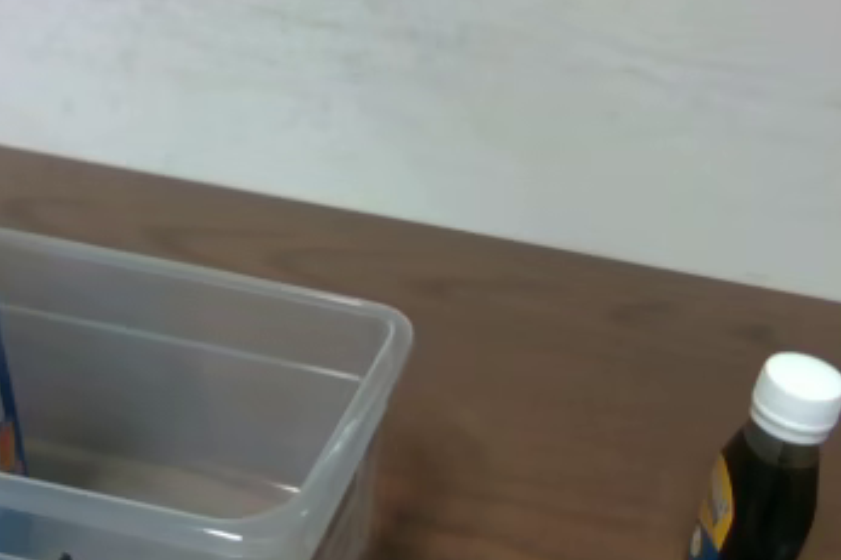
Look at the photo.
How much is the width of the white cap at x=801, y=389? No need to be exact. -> 3 centimeters
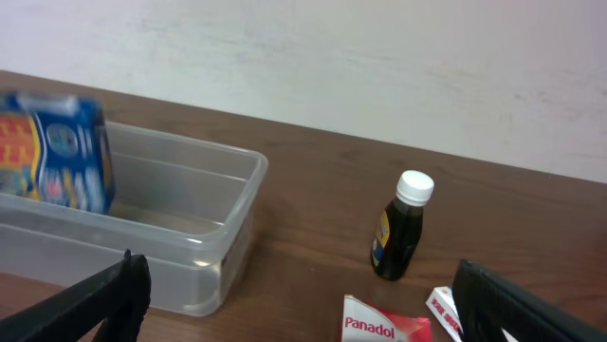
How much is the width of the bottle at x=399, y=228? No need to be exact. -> 4 centimeters
